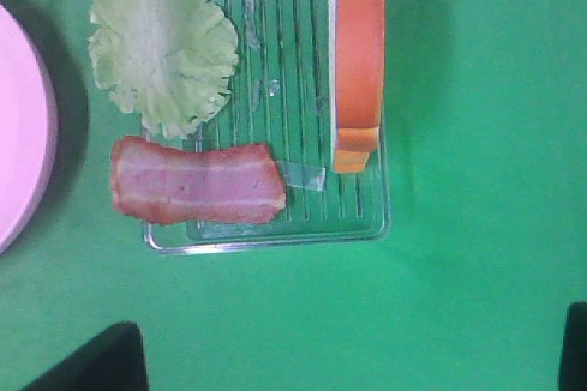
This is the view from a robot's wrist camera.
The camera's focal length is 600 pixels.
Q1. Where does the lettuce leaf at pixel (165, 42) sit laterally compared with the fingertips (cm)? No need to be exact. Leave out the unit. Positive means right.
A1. -10

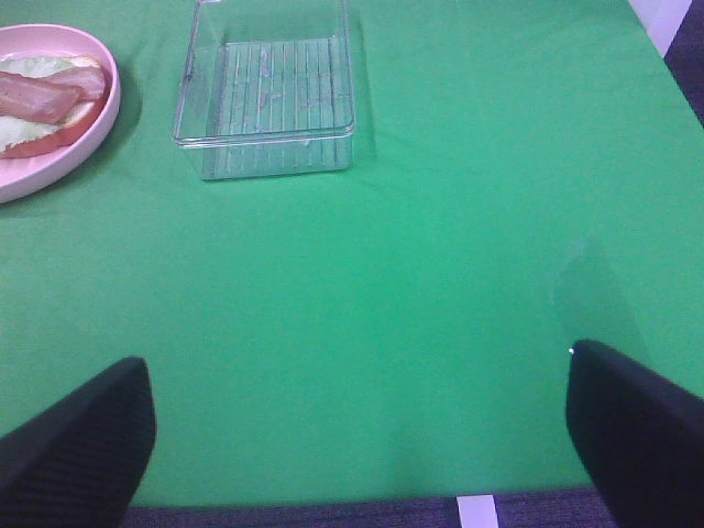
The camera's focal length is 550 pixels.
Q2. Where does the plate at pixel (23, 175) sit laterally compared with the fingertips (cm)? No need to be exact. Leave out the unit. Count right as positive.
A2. -23

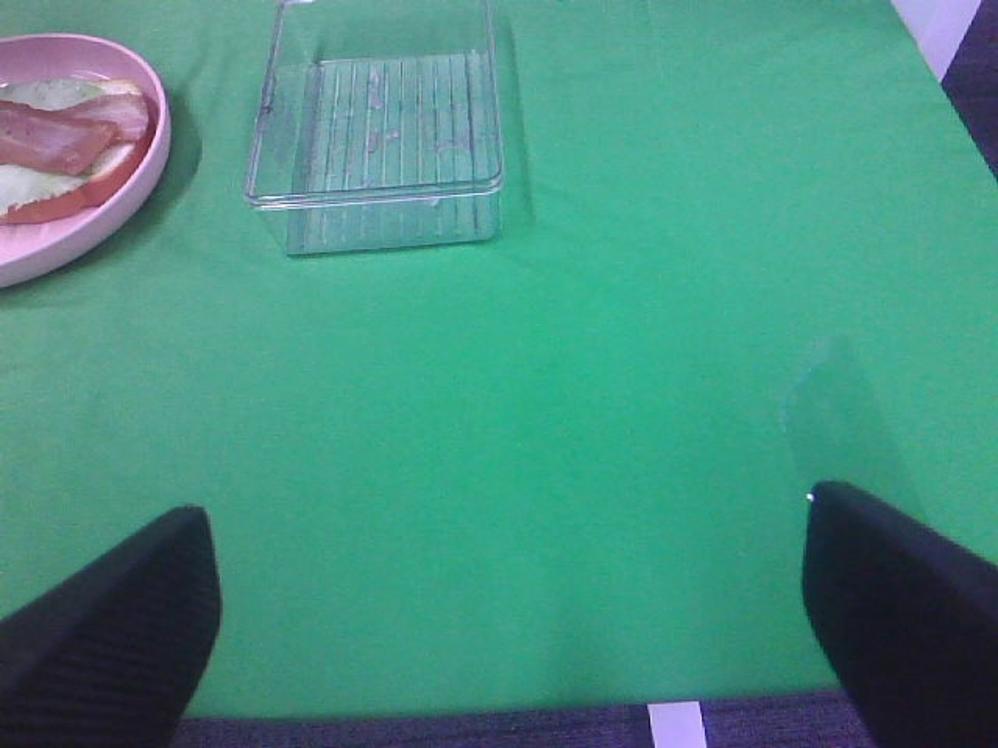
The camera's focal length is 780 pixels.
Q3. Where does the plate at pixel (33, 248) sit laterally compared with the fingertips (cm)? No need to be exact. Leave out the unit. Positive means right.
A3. -23

